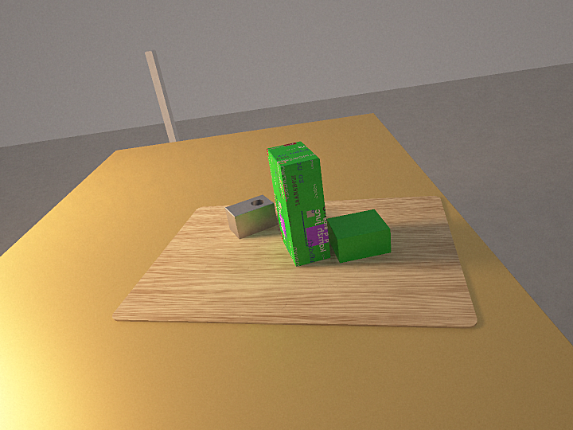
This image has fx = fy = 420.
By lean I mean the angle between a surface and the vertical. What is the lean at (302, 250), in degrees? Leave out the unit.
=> 0
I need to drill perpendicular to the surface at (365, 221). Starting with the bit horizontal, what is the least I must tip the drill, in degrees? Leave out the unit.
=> 90
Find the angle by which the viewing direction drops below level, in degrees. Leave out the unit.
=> 27
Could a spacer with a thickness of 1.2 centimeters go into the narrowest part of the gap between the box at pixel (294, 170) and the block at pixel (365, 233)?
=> no
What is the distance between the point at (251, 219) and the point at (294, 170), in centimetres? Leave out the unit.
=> 15.7
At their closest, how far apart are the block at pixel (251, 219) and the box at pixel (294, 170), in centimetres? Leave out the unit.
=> 4.2
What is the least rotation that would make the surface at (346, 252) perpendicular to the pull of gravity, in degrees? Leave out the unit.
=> 90
